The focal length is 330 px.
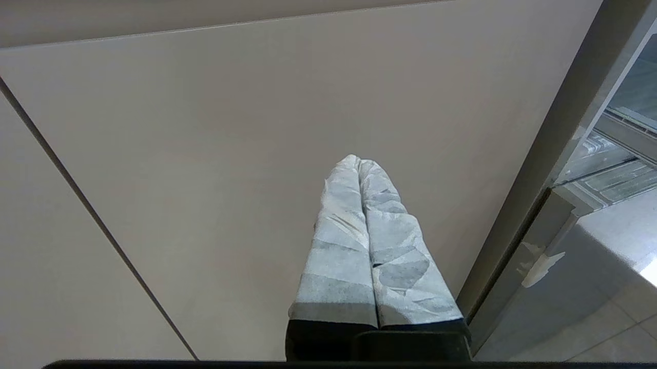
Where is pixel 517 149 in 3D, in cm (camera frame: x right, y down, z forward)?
(25.4, -5.1, 44.6)

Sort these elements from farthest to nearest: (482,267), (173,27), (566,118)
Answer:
1. (482,267)
2. (566,118)
3. (173,27)

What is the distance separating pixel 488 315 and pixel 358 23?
2.270 feet

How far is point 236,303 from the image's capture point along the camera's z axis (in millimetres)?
456

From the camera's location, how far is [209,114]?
0.866 feet

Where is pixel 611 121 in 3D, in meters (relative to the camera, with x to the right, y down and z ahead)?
(0.396, -0.094, 0.463)

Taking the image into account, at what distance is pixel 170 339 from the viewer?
0.449 metres

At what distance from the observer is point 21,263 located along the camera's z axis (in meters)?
0.288

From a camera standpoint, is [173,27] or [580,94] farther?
[580,94]

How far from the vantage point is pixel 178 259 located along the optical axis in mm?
357

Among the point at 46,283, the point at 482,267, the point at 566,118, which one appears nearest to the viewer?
the point at 46,283

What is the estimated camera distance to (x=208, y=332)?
0.480 metres

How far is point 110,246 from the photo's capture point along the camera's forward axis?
31.1 centimetres

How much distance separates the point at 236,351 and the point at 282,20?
0.519 metres

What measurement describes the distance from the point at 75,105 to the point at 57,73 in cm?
2.3

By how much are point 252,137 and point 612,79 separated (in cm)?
42.5

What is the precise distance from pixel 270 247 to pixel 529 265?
1.460 feet

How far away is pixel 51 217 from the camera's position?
0.888ft

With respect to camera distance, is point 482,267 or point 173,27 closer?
point 173,27

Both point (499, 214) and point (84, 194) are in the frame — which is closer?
point (84, 194)

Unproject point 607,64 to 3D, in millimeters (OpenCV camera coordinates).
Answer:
(321, -142, 381)

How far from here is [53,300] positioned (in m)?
0.328

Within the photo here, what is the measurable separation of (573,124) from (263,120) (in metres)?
0.402
